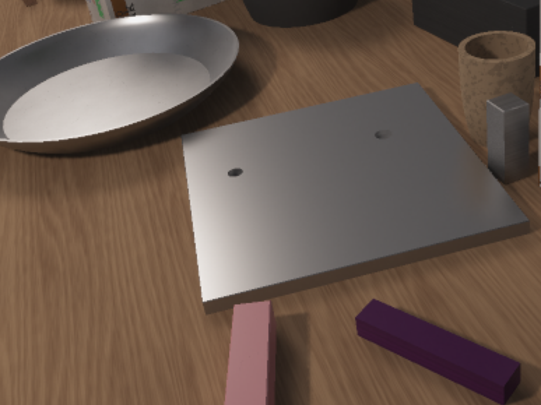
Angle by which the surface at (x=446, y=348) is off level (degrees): 0°
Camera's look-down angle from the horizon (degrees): 34°
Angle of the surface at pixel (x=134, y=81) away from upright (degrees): 90°
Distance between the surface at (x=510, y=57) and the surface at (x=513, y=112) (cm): 4.8cm
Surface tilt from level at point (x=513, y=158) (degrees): 90°
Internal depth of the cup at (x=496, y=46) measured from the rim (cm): 6.8cm
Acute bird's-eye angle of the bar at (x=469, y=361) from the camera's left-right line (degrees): 42°
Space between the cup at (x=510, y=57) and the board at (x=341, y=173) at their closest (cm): 0.9cm
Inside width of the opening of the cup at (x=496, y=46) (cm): 4.5cm
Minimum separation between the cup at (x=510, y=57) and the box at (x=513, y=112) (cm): 1.5cm
